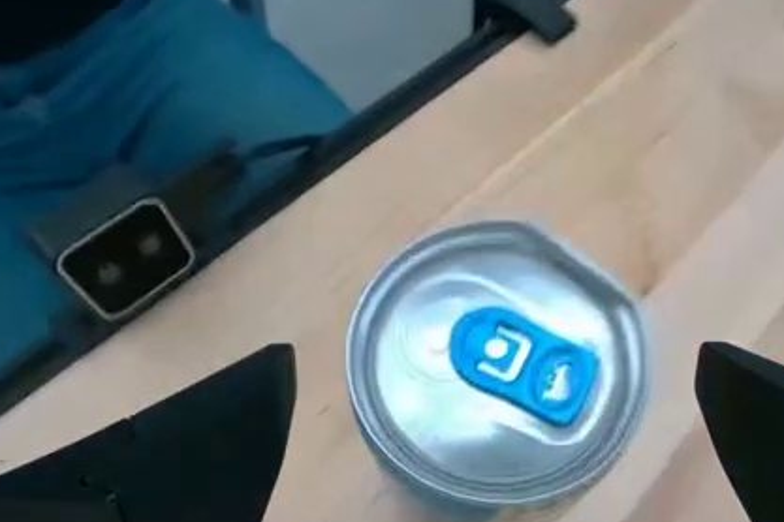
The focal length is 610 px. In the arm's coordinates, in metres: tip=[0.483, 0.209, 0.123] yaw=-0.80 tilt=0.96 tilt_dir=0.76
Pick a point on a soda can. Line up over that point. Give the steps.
Soda can: at (499, 344)
Where the gripper would land: (504, 364)
Offset right in the picture: about -0.001 m
Offset up in the picture: about 0.001 m
Picture right, in the arm's axes = (cos(yaw), sin(yaw)) = (cos(-0.80), sin(-0.80)) = (0.697, -0.717)
Picture up, in the arm's axes = (-sin(yaw), cos(yaw)) = (0.717, 0.697)
Move = offset right * picture right + offset up * picture up = -0.001 * (0.697, -0.717) + 0.001 * (0.717, 0.697) = (0.000, 0.001) m
New position = tip + move = (0.483, 0.209) + (0.000, 0.001) = (0.483, 0.210) m
Length of the move = sqrt(0.000^2 + 0.001^2) = 0.001 m
Lined up before moving (within 0.02 m)? 0.001 < 0.02, so yes
